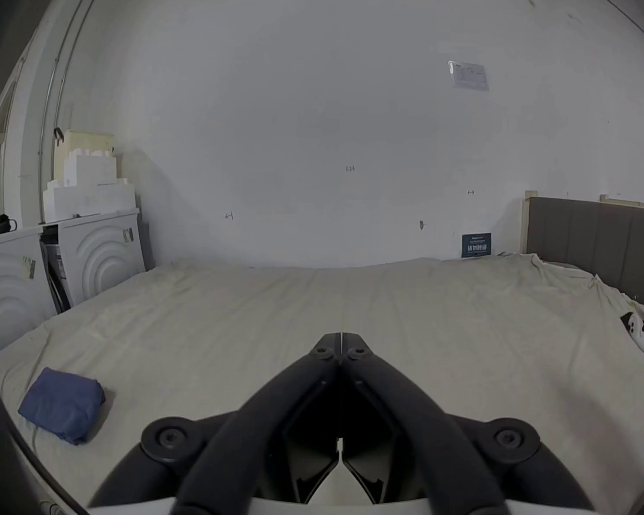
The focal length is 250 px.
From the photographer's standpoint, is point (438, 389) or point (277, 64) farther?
point (277, 64)

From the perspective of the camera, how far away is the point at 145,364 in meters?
0.447

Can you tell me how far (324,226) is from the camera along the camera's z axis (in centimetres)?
119.1

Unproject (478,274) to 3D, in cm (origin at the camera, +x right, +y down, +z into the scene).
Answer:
(61.6, 8.3, 84.8)

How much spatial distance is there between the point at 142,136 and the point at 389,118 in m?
1.518

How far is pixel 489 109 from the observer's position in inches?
35.98

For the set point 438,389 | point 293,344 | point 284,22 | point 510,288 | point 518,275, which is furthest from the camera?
point 284,22

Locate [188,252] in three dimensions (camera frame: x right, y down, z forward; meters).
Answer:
(-0.790, -0.015, 1.335)

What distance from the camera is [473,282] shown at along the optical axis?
79.0cm

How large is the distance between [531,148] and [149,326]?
1.854m

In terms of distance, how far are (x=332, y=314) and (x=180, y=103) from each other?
1.430 metres

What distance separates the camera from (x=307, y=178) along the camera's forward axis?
1.142m

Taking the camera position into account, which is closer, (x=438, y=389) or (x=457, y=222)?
(x=438, y=389)

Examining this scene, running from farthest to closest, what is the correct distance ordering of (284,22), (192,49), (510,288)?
(192,49), (284,22), (510,288)

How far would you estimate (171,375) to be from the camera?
1.412 feet

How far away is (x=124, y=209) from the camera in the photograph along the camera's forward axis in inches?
44.30

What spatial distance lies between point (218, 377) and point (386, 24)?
5.278 ft

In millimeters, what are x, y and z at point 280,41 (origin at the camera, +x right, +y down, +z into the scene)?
(-252, -1139, 959)

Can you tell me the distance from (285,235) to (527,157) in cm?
138.3

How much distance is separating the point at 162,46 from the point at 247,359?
6.357ft

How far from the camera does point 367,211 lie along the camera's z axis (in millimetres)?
1145

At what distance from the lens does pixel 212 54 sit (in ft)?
3.323

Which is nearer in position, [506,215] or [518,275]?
[518,275]
